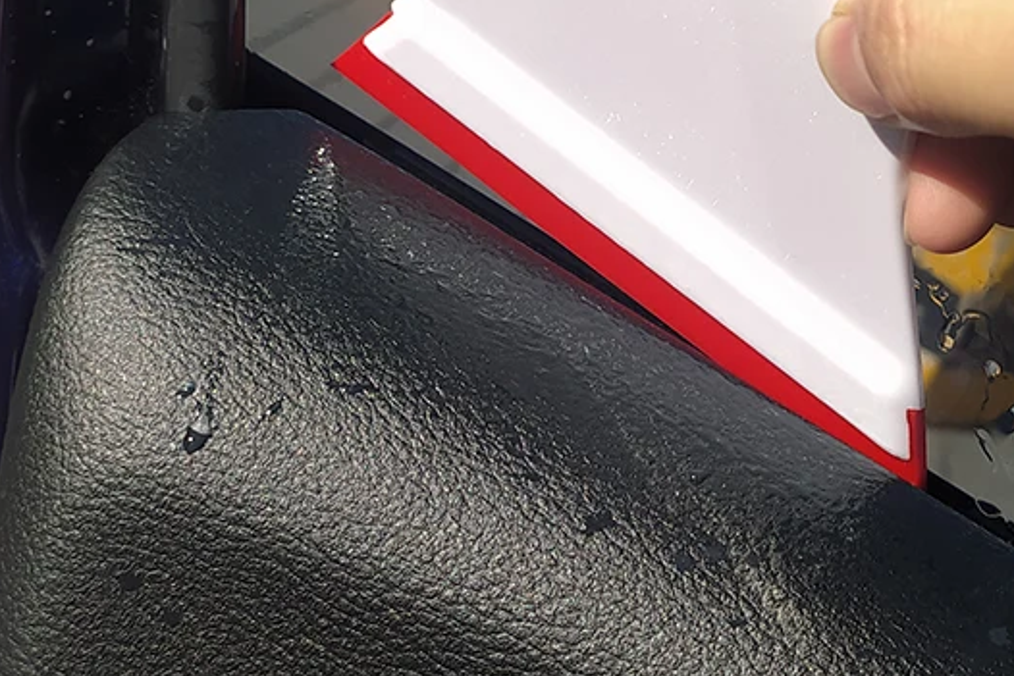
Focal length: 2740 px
How long is the red rubber blade at <619, 259> please?
I'd say 13.0 cm.
